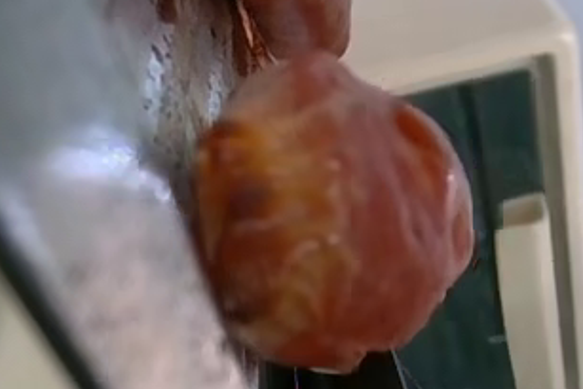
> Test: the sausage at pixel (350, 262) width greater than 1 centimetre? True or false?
True
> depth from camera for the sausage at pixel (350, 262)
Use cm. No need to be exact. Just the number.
6
